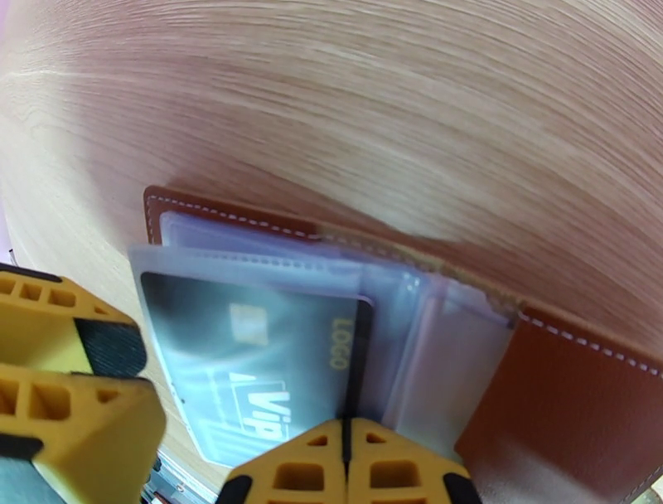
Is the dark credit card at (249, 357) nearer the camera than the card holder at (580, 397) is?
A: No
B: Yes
A
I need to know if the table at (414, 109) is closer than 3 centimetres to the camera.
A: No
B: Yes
A
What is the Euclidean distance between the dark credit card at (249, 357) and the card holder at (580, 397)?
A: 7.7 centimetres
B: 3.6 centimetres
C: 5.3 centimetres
A
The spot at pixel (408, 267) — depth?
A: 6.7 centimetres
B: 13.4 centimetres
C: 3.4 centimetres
A
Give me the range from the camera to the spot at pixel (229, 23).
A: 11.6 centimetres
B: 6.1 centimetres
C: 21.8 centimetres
B
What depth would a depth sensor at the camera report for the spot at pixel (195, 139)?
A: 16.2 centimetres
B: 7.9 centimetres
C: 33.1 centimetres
B
